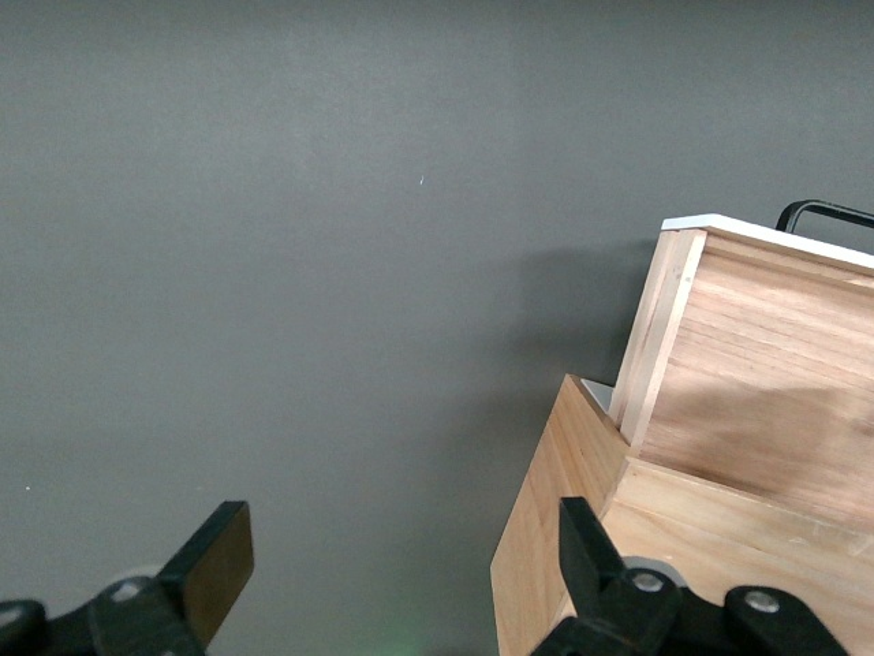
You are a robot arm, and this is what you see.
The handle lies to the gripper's right.
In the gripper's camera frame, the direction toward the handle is up.
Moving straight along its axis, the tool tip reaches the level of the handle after 0.240m.
